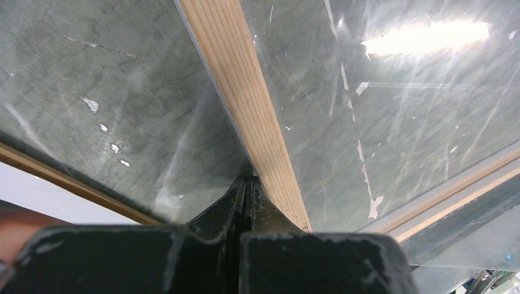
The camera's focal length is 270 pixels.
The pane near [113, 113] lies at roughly 10.3 cm from the camera.
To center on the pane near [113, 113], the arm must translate left.
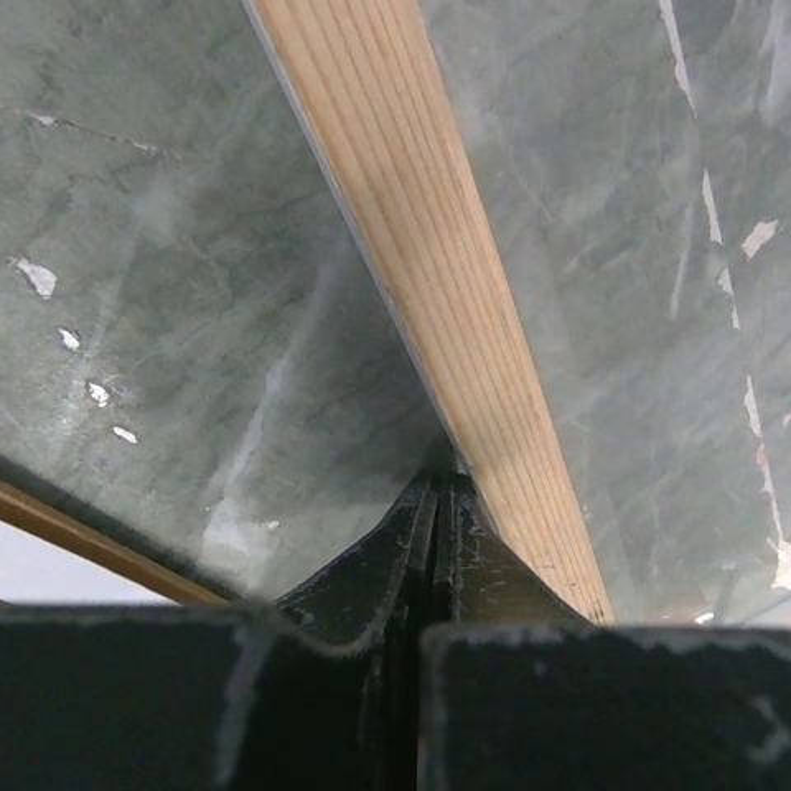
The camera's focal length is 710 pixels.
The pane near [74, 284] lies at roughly 10.2 cm from the camera.
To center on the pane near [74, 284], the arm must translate left.
